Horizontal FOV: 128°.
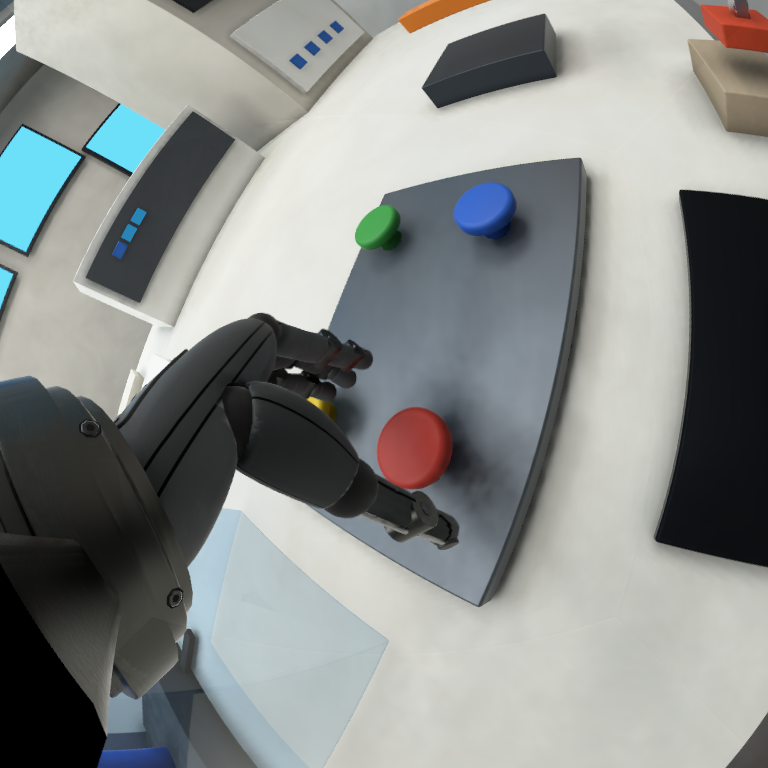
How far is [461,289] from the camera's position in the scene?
218 mm

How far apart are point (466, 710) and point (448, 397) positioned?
198 millimetres

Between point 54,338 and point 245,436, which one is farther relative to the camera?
point 54,338

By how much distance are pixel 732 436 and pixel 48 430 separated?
0.713 feet

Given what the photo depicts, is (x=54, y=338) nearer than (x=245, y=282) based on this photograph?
No

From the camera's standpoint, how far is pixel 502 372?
183 millimetres

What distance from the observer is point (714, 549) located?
8.9 cm

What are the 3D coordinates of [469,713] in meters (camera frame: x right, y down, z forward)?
(0.051, 0.196, 0.133)

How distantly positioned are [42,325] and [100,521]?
324.4 cm

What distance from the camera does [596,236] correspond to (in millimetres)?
183

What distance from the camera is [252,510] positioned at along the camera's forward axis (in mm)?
319

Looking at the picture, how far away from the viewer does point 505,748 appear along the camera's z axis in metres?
0.110

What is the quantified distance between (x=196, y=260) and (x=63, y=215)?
249.5cm

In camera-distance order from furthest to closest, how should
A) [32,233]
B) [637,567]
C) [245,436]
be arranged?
[32,233] > [637,567] > [245,436]

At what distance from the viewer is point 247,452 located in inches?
2.94

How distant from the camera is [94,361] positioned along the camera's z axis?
85.08 inches

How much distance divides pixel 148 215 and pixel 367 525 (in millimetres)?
924

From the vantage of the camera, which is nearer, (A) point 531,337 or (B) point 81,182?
(A) point 531,337

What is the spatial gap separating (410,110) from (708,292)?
476 millimetres

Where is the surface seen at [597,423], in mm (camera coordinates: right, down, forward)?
(112, 21, 156)

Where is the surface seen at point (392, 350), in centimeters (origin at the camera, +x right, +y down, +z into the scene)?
(0.6, -2.3, 24.0)

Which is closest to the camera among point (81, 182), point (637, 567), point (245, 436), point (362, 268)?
point (245, 436)

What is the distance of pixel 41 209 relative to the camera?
148.0 cm
